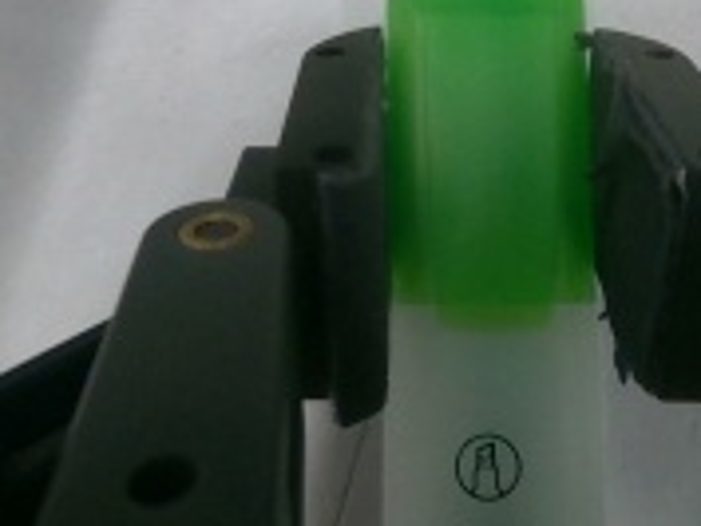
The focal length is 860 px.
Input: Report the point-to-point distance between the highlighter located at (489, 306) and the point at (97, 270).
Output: about 5.2 centimeters
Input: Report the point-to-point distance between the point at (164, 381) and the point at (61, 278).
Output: about 5.7 centimeters
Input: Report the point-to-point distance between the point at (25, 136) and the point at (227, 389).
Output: about 6.9 centimeters
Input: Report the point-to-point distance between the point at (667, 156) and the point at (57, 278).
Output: about 7.7 centimeters
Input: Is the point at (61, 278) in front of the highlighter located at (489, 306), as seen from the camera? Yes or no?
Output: no
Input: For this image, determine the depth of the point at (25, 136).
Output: about 11.7 centimeters
